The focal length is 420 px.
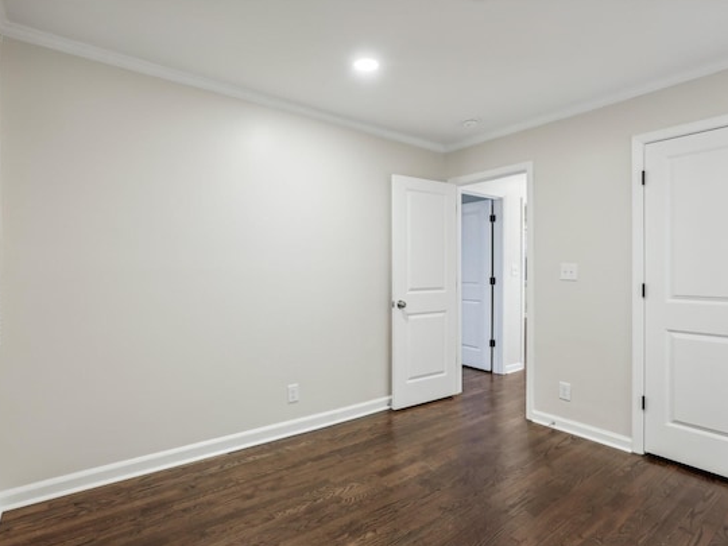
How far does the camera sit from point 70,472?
2230mm

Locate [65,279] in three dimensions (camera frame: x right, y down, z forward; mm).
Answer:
(-1633, 38, 2235)

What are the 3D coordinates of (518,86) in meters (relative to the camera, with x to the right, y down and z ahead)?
(1.03, -1.24, 2.83)

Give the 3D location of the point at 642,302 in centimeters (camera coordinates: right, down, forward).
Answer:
(185, 20, 282)

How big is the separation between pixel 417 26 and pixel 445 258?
2208 mm

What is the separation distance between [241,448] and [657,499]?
2483 millimetres

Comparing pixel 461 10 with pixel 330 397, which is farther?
pixel 330 397

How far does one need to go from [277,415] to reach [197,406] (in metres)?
0.60

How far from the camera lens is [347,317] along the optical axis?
11.3 feet

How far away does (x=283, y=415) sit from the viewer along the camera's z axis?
3070 millimetres

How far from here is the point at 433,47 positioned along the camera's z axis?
7.69 feet

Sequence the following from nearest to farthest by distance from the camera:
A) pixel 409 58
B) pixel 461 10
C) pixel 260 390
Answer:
1. pixel 461 10
2. pixel 409 58
3. pixel 260 390

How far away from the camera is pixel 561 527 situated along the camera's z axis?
78.8 inches

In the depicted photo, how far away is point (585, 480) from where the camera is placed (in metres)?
2.45

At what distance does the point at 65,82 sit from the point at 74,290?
1135 mm

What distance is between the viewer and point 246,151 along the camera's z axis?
9.49 feet

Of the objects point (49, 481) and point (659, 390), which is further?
point (659, 390)

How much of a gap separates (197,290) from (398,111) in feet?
6.61

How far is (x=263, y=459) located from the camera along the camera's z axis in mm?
2699

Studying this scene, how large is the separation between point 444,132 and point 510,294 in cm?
220

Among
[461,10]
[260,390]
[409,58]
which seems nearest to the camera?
[461,10]

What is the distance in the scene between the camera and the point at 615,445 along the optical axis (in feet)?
9.58

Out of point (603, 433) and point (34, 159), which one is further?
point (603, 433)
